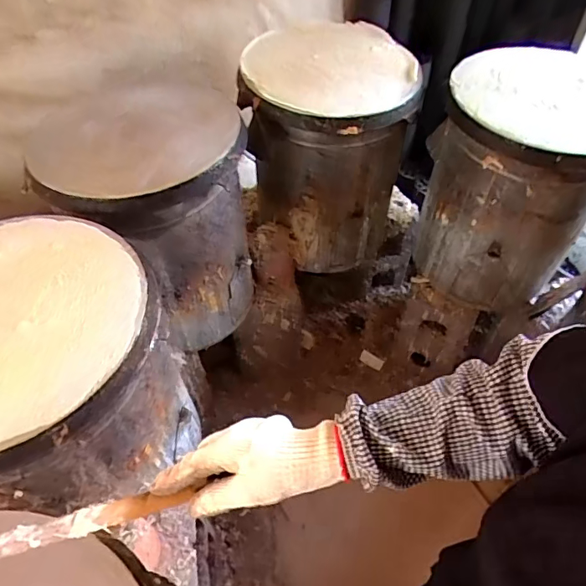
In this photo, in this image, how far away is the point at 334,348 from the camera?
1.568 m

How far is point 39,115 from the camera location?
115.4 centimetres

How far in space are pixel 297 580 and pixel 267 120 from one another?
3.808 feet

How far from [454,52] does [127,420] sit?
1482 millimetres

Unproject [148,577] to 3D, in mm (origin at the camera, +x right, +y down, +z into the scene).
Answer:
(-140, 276, 457)

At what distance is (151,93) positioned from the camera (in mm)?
959

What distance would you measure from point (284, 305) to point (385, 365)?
49.5 cm

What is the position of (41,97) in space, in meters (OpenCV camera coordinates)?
(-0.600, -0.466, 1.124)

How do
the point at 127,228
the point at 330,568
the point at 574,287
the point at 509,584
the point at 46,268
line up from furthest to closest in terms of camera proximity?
the point at 330,568 → the point at 574,287 → the point at 127,228 → the point at 46,268 → the point at 509,584

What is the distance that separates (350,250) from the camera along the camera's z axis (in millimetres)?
1269

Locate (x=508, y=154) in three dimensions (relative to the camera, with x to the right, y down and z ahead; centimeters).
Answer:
(42.0, -27.0, 91.8)

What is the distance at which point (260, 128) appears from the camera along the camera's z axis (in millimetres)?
986

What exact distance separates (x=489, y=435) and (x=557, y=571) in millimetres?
131

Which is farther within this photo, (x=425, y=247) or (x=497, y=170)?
(x=425, y=247)

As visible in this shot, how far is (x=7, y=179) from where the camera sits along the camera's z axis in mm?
1195

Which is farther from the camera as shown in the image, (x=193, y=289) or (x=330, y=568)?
(x=330, y=568)

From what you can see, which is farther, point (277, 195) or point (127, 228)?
point (277, 195)

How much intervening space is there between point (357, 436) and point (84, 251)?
499 millimetres

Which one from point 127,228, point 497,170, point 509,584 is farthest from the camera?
point 497,170

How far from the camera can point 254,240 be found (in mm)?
1156

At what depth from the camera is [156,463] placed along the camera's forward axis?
796 mm

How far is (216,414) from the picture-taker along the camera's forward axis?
140.7cm

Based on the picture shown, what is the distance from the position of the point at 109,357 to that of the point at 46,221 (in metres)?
0.288
